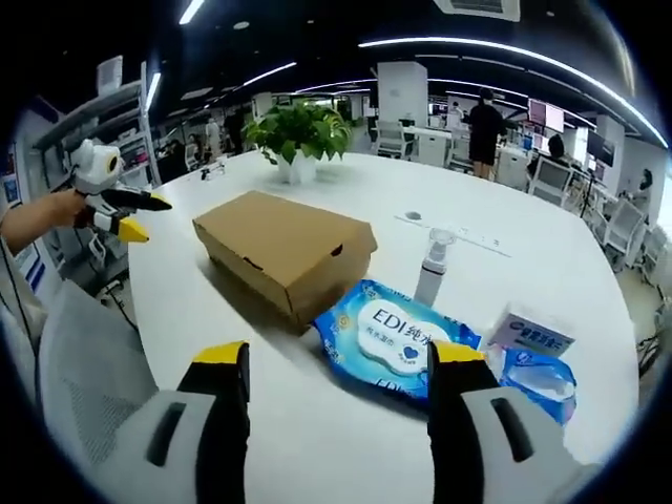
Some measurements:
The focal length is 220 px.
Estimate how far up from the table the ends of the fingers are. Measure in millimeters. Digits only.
122

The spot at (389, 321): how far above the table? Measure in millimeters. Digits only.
38

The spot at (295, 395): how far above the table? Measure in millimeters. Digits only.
0

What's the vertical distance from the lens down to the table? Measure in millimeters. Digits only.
241

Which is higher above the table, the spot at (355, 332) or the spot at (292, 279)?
spot at (292, 279)

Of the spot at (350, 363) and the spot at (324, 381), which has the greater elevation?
spot at (350, 363)

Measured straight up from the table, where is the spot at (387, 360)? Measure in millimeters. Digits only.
37

